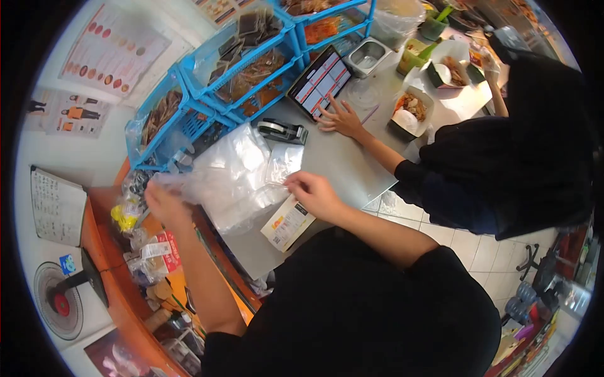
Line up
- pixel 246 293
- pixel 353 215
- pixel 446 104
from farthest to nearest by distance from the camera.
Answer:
pixel 246 293 → pixel 446 104 → pixel 353 215

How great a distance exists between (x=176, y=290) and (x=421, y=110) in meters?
1.486

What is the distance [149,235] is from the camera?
31.09 inches

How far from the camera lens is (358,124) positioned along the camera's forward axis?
60.2cm

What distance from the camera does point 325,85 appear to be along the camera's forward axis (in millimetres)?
587

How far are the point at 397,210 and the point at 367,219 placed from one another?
123.4cm

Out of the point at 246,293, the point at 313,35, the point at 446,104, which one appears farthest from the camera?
the point at 246,293

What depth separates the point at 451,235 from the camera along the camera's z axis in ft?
4.556

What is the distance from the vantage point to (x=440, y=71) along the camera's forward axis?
1.729 ft

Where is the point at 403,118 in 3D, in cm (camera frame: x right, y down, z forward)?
(31.5, -26.6, 57.3)

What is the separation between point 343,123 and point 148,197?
0.591 m

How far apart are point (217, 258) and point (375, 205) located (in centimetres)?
119.6

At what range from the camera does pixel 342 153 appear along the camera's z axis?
665mm

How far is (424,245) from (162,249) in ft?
3.171

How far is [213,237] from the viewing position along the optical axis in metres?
0.802

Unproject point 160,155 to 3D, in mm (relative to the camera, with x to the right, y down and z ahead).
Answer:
(-597, -160, 580)

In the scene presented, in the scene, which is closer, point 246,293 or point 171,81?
point 171,81

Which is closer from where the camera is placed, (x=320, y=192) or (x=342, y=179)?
(x=320, y=192)

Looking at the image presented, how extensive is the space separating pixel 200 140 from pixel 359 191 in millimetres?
650

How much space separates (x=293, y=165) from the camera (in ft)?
2.158

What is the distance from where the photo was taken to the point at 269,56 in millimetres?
494

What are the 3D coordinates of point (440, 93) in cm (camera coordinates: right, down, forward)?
(52.8, -42.4, 58.1)

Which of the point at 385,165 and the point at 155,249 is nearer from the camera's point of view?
the point at 385,165
